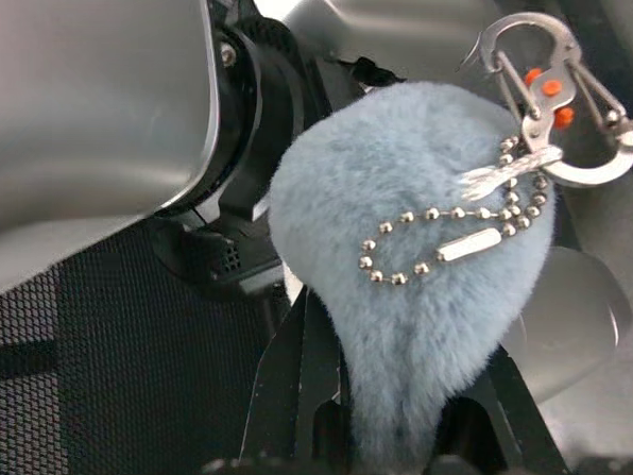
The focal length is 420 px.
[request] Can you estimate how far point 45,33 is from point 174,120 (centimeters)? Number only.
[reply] 3
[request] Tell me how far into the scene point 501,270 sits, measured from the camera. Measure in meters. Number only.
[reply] 0.06
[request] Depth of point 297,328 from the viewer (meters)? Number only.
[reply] 0.07
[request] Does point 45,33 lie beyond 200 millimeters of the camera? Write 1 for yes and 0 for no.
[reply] 0
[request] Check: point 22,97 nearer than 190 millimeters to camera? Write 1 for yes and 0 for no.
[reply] 1
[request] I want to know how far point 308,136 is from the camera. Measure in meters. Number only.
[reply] 0.08
